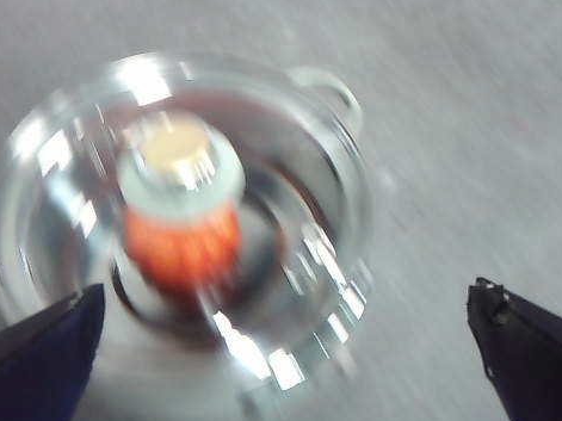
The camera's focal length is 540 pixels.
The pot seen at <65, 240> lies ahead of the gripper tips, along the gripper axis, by 23 cm.
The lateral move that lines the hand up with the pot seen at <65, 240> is 16 cm to the left.
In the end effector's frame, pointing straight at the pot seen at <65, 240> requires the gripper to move down.
